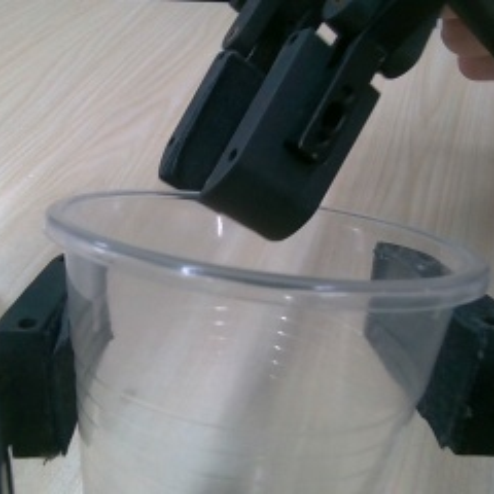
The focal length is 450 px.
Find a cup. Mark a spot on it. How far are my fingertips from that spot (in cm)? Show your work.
Where the fingertips would meet: at (233, 276), depth ≈ 11.4 cm
Cup: at (258, 344), depth ≈ 5.8 cm
Ahead = object depth - fingertip depth = 5.8 - 11.4 = -5.6 cm
Right of the fingertips ≈ -0.2 cm
Down from the fingertips ≈ 0.5 cm
Total distance = sqrt(ahead^2 + right^2 + down^2) = sqrt((-5.6)^2 + (-0.2)^2 + 0.5^2) = 5.6 cm
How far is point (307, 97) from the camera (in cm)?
9.5
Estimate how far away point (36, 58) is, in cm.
39.9
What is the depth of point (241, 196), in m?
0.098
